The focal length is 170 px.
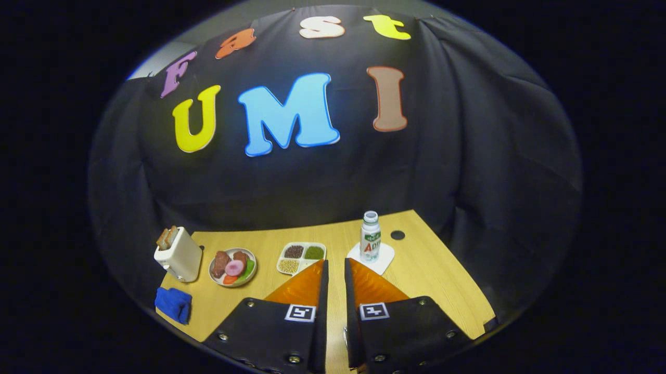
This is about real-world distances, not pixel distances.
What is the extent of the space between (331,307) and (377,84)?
77.3 centimetres

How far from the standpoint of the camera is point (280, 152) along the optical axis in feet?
1.69

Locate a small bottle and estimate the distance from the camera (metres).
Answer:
[371,236], 0.407 metres

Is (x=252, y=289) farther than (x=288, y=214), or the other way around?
(x=288, y=214)

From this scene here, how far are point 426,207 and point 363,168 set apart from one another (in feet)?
1.31

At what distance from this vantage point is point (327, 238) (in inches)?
23.71

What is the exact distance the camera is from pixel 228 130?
441 millimetres

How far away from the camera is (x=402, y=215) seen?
0.70m

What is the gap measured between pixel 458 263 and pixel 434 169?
45.0cm

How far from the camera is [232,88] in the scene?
365 mm

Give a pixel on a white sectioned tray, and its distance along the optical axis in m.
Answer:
[303,244], 0.546 m

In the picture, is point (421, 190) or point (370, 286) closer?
point (370, 286)

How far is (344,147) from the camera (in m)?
0.54

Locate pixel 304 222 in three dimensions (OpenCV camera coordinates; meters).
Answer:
(-0.134, 0.150, 0.657)

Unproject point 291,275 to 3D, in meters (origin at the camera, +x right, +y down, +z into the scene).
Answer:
(-0.139, 0.292, 0.424)

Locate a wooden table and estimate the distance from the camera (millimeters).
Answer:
[426, 270], 402 millimeters

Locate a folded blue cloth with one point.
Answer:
(174, 304)

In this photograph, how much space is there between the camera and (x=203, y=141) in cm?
43.4

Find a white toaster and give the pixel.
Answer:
(179, 254)

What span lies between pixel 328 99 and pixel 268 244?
0.62 m

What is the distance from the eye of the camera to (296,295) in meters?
0.08

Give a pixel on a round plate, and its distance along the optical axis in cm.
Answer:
(213,275), 35.1 cm
